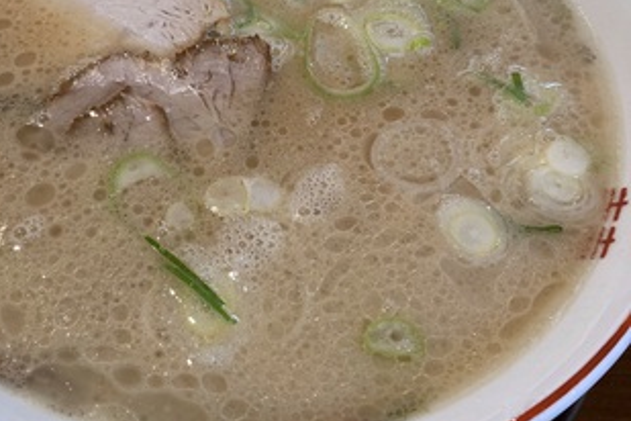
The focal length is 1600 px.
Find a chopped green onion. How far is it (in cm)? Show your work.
Pixel: (192, 281)
Opposite edges: (143, 236), (235, 321)
Apparent size = sqrt((235 - 143)**2 + (321 - 236)**2) = 125 px
Physical size ~ 2.8 cm
Depth = focal length * physical size / apparent size = 1600 * 2.8 / 125 = 35.8 cm
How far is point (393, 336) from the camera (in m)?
0.36
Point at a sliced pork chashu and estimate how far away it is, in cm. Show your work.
Pixel: (170, 95)
Opposite edges: (45, 109), (266, 84)
Apparent size = sqrt((266 - 45)**2 + (109 - 84)**2) = 222 px
Physical size ~ 5.5 cm
Depth = focal length * physical size / apparent size = 1600 * 5.5 / 222 = 39.6 cm
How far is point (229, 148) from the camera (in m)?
0.39
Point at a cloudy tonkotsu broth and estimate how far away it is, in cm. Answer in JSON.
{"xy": [274, 203], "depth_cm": 37.8}
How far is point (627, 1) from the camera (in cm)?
40.8
